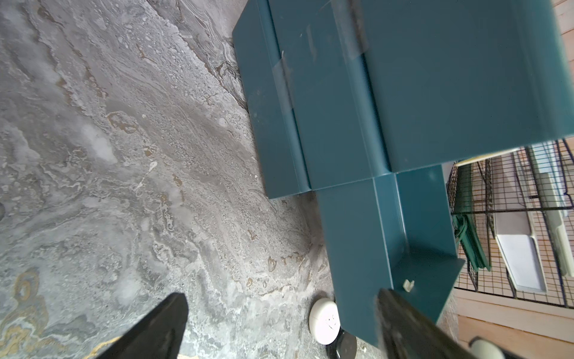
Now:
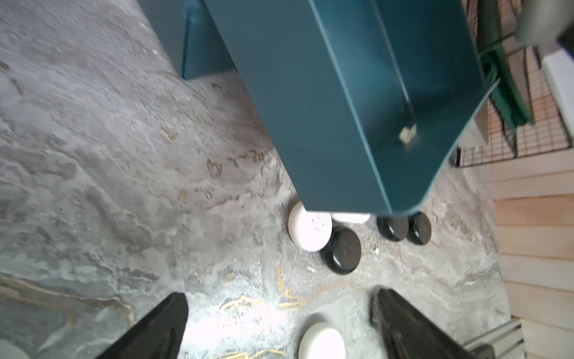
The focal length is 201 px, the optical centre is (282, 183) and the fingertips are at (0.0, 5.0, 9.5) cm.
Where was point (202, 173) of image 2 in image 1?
[264, 267]
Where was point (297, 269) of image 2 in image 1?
[308, 356]
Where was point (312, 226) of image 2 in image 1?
[328, 324]
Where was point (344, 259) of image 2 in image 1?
[344, 355]
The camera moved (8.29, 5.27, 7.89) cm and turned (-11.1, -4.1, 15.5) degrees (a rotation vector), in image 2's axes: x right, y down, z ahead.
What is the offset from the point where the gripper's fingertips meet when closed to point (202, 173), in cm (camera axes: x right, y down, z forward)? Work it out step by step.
In image 1: (264, 267)
Lens distortion: small
Without the rotation = (264, 267) rotated by (11.1, 4.1, -15.5) degrees = (296, 224)
Parallax in x = 296 − 202 = 94 px
Pixels from centre = 296 − 282 = 14 px
Depth = (focal length × move right − pixels from centre × move ahead) / parallax = (201 × 8.29 − 14 × 7.89) / 94 = (1666.29 − 110.46) / 94 = 1555.83 / 94 = 16.6 cm
Right of the camera = (x − centre x) × depth / focal length = (202 − 282) × 16.6 / 201 = -6.6 cm
Down from the camera = (y − centre y) × depth / focal length = (173 − 183) × 16.6 / 201 = -0.8 cm
From the fingertips = (right, down, depth) − fingertips = (-6.6, -0.8, 16.6) − (0.0, 5.0, 9.5) = (-6.6, -5.8, 7.1) cm
Between the fingers? no
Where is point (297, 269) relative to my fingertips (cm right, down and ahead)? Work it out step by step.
In image 1: (308, 356)
Lens distortion: small
Without the rotation = (308, 356) rotated by (11.1, 4.1, -15.5) degrees = (354, 287)
Parallax in x = 354 − 297 = 57 px
Pixels from centre = 354 − 282 = 72 px
Depth = (focal length × move right − pixels from centre × move ahead) / parallax = (201 × 8.29 − 72 × 7.89) / 57 = (1666.29 − 568.08) / 57 = 1098.21 / 57 = 19.3 cm
Right of the camera ≈ 1.5 cm
Down from the camera ≈ 7.7 cm
From the fingertips = (right, down, depth) − fingertips = (1.5, 7.7, 19.3) − (0.0, 5.0, 9.5) = (1.5, 2.7, 9.8) cm
Between the fingers? no
